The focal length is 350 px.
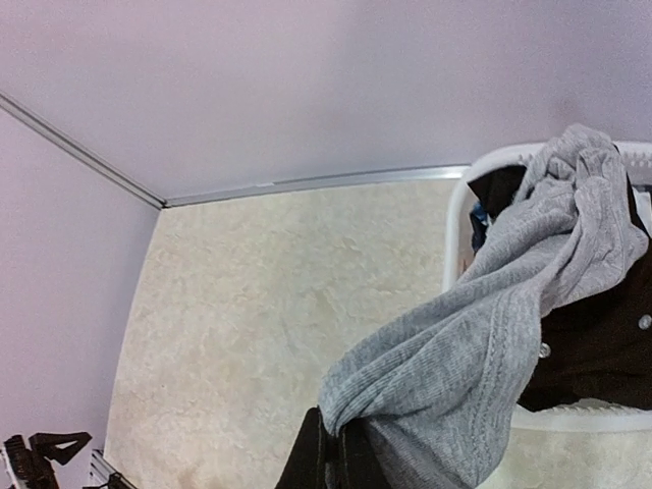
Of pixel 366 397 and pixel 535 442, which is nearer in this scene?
pixel 366 397

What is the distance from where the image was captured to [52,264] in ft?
2.11

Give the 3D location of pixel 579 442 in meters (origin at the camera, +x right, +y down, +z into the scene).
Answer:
(0.310, 0.246, 0.301)

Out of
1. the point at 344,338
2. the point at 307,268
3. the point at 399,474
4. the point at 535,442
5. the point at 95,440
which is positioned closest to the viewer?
the point at 399,474

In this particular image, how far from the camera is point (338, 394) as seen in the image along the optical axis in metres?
0.08

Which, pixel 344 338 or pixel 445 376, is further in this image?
pixel 344 338

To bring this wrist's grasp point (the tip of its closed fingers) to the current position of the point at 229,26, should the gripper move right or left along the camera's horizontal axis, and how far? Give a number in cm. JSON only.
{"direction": "left", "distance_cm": 12.2}

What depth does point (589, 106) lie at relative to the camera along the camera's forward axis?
34.3 cm

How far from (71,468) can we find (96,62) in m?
0.96

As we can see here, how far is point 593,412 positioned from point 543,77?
368 mm

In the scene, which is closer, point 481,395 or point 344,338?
point 481,395

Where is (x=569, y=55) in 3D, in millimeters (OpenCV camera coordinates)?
(277, -215, 290)

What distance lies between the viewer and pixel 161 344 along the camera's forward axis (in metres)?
0.69

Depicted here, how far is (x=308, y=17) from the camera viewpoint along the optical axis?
1.113 feet

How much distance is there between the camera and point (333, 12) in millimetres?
327

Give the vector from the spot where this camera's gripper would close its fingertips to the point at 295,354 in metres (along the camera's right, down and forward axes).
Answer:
(-0.052, 0.124, 0.442)

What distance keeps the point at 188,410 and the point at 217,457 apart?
116 mm

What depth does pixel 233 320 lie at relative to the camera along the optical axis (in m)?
0.62

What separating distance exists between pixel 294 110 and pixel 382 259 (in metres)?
0.26

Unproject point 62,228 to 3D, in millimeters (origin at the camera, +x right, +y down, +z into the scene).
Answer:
(-639, -35, 670)

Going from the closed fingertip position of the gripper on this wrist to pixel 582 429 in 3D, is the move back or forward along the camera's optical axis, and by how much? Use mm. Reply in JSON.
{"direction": "forward", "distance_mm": 119}

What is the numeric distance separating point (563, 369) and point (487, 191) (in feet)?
0.66

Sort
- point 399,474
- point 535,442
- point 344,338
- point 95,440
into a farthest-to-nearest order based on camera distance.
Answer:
point 95,440, point 344,338, point 535,442, point 399,474

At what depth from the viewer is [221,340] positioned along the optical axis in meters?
0.61

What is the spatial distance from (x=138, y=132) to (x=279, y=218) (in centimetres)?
34.5

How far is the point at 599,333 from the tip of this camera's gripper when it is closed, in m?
0.24

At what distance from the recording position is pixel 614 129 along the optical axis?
359 mm
